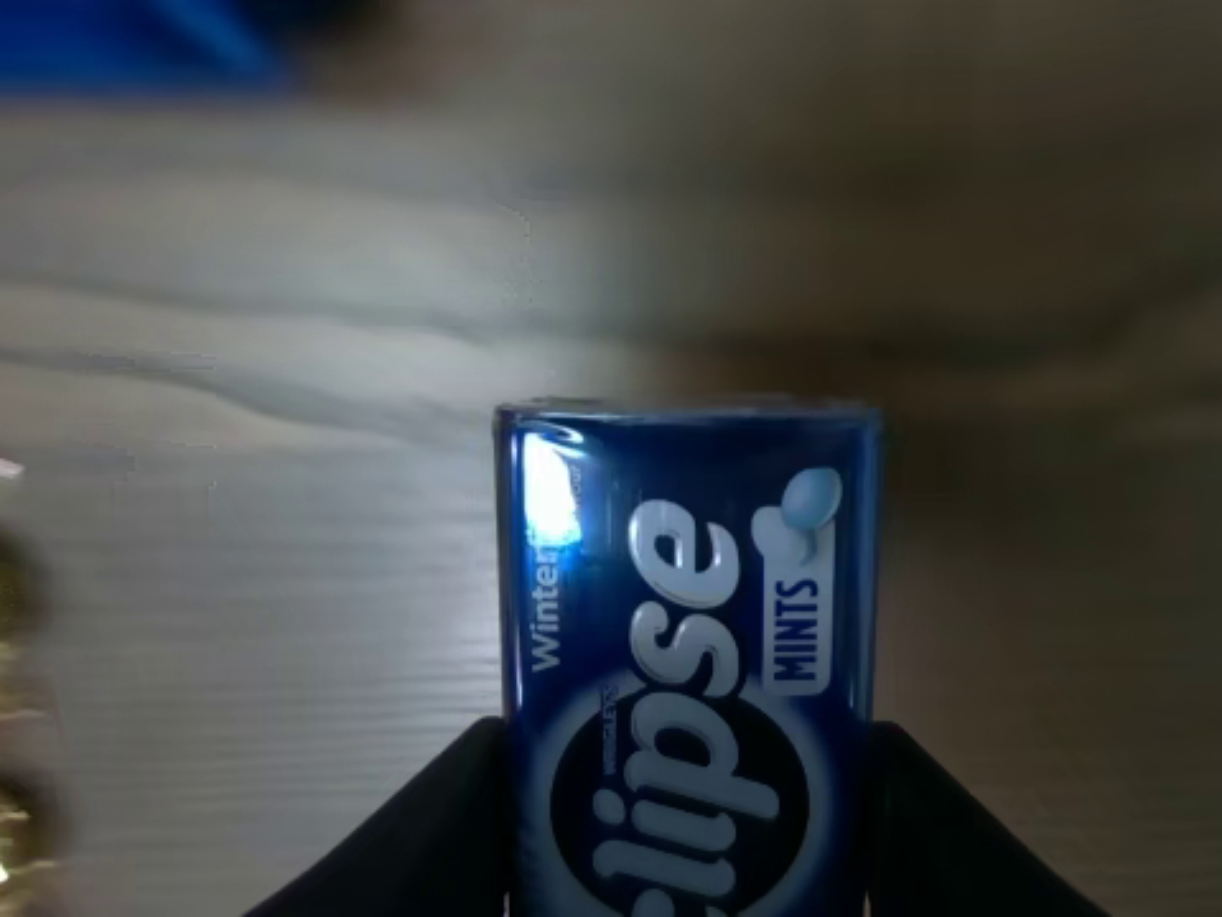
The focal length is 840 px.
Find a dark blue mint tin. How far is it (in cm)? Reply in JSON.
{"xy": [686, 518], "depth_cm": 7.4}
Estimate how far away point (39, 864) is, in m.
0.181
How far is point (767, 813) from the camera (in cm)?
7.7
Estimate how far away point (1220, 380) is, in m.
0.170
